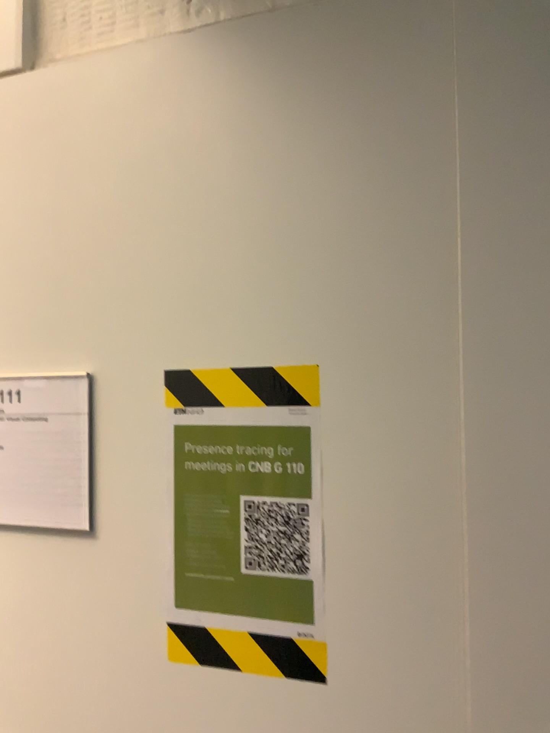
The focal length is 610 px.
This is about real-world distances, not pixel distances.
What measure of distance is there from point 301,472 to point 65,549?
36 centimetres

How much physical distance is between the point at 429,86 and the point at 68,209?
0.50 metres

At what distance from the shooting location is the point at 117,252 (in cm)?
83

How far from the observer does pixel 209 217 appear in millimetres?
783

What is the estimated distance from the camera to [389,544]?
2.27 feet

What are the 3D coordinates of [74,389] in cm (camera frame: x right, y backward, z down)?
(-27, -84, 4)

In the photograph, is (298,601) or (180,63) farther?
(180,63)

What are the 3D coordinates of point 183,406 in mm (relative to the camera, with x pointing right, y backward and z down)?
(-116, -783, 61)

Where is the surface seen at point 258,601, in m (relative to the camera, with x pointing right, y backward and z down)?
(-0.02, -0.75, 0.30)

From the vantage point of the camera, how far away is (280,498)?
29.1 inches

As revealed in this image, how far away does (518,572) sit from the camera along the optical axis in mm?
646

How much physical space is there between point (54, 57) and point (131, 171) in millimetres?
254

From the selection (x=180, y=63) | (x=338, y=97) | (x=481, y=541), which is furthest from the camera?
(x=180, y=63)

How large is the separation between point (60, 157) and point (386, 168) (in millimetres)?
465

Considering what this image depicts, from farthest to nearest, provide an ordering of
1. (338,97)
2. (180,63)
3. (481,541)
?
(180,63) → (338,97) → (481,541)

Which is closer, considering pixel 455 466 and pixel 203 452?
pixel 455 466

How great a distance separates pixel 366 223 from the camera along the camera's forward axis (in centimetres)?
71

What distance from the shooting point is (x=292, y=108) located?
0.75m

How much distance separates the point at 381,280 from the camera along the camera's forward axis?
0.70 metres

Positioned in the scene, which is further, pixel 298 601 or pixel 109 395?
pixel 109 395

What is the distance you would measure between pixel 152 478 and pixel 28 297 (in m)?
0.32

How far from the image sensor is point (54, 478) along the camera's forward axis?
0.85 meters

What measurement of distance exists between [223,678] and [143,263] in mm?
535
